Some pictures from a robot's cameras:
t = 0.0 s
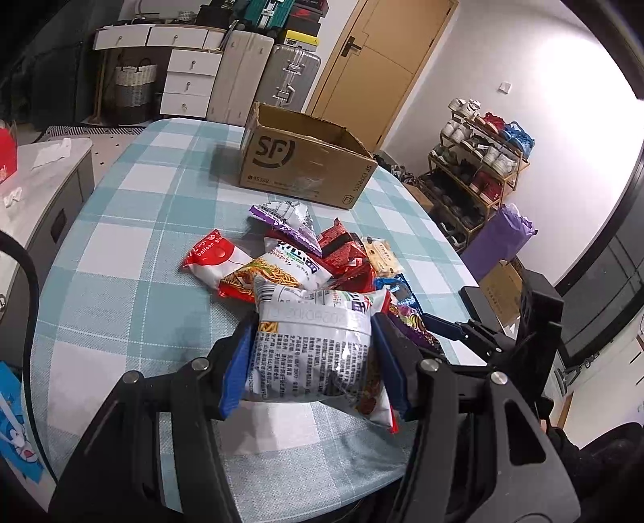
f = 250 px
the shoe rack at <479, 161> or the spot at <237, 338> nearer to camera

the spot at <237, 338>

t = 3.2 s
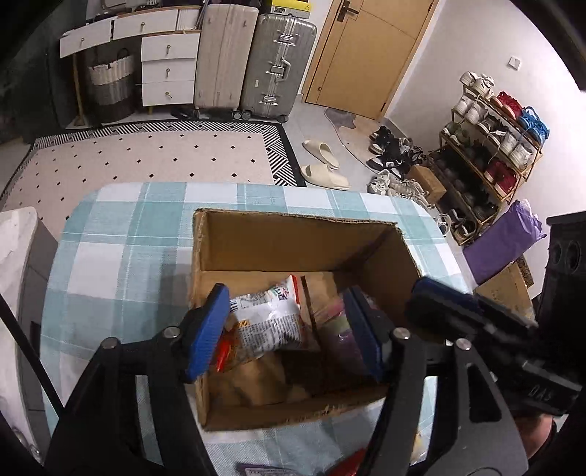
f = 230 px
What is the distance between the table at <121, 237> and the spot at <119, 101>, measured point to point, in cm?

165.4 cm

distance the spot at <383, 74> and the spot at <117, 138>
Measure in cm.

255.9 cm

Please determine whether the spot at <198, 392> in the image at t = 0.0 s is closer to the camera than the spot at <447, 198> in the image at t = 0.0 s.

yes

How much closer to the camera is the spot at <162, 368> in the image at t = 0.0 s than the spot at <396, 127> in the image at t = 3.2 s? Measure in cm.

207.6 cm

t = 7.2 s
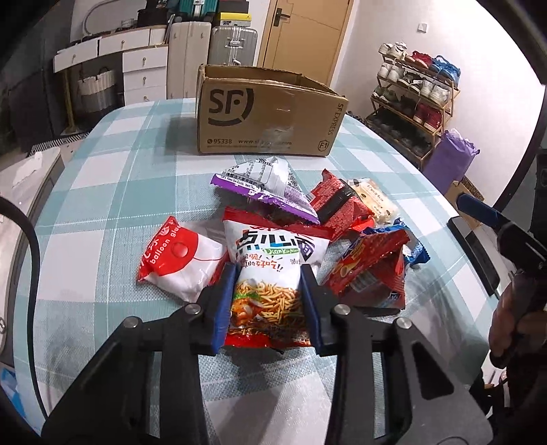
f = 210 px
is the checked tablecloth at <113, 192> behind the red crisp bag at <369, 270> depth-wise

yes

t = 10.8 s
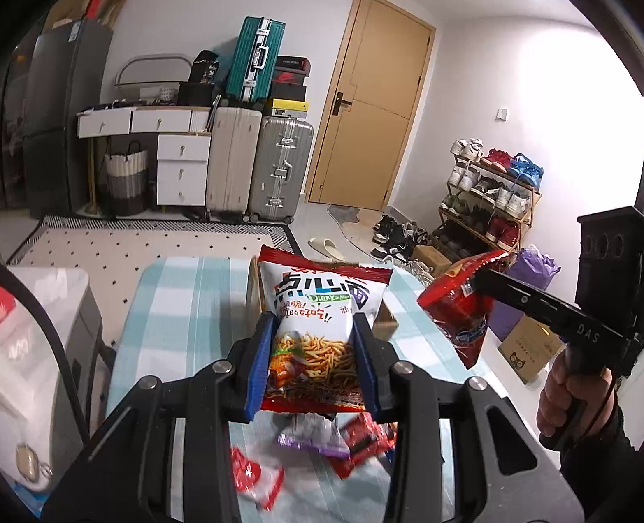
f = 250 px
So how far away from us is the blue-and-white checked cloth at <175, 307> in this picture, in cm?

47.7 cm

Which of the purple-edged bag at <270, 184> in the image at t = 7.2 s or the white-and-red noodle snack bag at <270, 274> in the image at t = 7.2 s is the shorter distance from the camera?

the white-and-red noodle snack bag

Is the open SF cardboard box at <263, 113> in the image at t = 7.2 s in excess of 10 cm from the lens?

yes

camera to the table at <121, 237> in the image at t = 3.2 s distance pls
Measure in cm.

26.7 cm

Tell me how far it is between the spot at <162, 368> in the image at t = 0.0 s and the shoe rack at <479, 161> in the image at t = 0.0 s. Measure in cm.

216.1 cm

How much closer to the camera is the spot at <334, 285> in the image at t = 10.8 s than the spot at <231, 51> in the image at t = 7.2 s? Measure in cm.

123.9 cm

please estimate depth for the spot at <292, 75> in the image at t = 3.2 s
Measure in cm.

129.5 cm

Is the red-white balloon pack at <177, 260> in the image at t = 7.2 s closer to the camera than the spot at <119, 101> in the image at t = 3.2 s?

yes

